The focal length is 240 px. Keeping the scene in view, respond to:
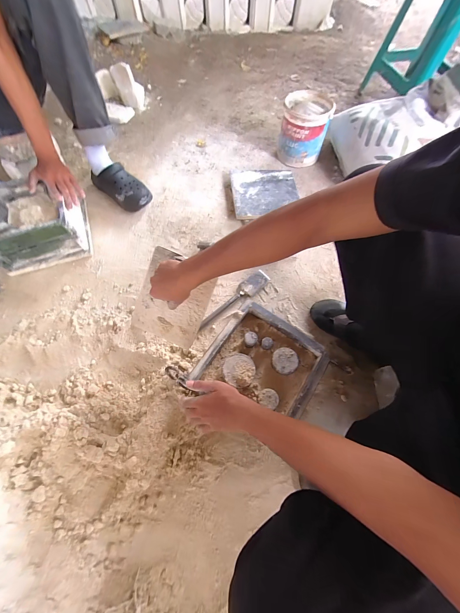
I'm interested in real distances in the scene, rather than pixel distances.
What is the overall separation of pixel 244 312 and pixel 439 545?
448 millimetres

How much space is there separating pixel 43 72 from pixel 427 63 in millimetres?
1887

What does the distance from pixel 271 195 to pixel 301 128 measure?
260 mm

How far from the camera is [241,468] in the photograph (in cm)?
56.3

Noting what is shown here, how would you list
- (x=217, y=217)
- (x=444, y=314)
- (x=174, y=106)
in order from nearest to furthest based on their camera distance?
(x=444, y=314), (x=217, y=217), (x=174, y=106)

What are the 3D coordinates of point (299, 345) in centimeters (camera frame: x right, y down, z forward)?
(16.8, 9.2, 57.9)

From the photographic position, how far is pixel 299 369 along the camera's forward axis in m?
0.566

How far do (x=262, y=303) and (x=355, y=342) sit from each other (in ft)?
0.898

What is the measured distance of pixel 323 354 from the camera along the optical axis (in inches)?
21.48

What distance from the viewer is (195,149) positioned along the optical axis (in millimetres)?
995

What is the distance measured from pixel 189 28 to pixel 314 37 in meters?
0.801

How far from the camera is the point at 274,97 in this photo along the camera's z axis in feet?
3.912

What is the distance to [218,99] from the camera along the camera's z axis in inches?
45.12

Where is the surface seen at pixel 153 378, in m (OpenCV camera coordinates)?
(-0.192, 0.179, 0.610)

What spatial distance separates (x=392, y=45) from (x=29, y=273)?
2517mm

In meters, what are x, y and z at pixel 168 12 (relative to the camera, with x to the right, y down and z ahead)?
(-0.355, -1.718, 1.369)

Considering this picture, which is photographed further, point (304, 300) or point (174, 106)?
point (174, 106)

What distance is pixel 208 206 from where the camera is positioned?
86.5 cm

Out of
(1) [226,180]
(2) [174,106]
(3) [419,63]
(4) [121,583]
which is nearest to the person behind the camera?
(4) [121,583]

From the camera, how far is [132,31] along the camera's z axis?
4.229 ft

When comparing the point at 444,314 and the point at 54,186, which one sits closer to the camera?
the point at 444,314

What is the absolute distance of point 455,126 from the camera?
78.6 centimetres

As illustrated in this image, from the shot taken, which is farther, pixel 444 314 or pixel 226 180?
pixel 226 180
